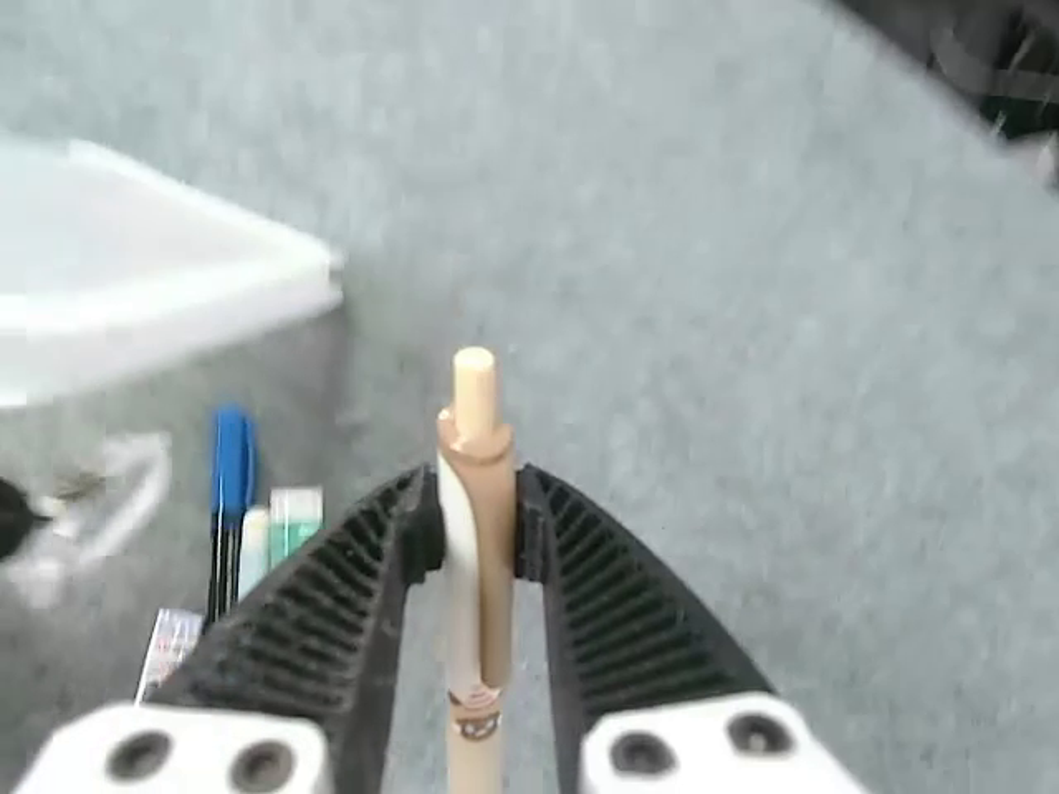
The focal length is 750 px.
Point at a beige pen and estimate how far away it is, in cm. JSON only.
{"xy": [475, 445], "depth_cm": 12.2}
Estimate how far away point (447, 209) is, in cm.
33.5
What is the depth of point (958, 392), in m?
0.358
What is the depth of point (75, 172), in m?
0.309
